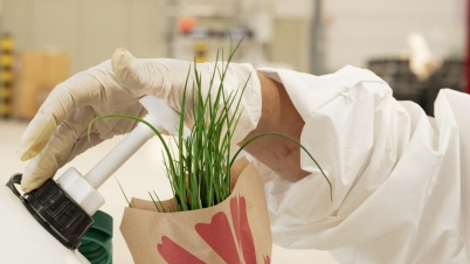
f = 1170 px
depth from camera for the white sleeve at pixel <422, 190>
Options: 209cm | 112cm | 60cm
112cm
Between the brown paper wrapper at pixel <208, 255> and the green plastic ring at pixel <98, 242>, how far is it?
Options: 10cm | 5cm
10cm
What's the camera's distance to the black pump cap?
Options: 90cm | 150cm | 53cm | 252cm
90cm
